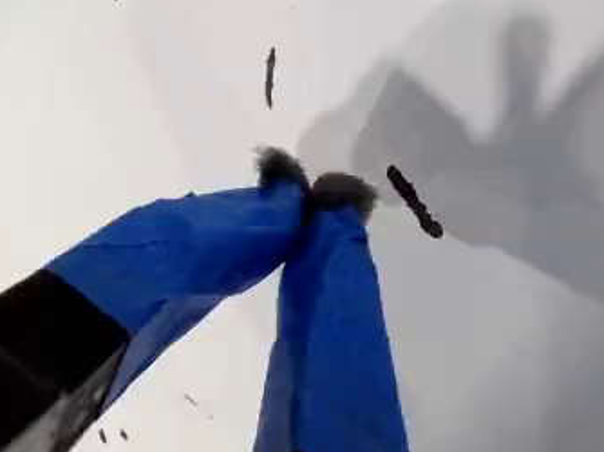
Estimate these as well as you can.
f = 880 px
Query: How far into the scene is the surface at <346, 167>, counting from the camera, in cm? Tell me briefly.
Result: Depth: 18.3cm.
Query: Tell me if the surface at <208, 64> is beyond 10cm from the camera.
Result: yes
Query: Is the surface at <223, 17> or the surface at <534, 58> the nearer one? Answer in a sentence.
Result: The surface at <534, 58> is closer to the camera.
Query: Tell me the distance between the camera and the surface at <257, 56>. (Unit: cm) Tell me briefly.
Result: About 19.0cm from the camera.
